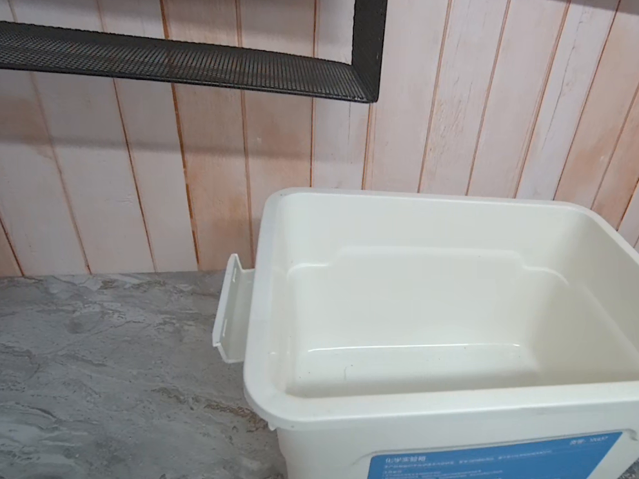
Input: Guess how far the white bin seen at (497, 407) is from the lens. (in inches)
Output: 8.4 in
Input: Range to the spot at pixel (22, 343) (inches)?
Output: 19.3 in
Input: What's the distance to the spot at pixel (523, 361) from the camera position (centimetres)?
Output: 45.8 cm
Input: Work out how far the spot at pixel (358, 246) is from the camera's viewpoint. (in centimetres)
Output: 42.2 cm
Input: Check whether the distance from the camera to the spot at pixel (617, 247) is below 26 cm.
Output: no
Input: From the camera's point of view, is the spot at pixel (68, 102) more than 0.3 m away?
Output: yes
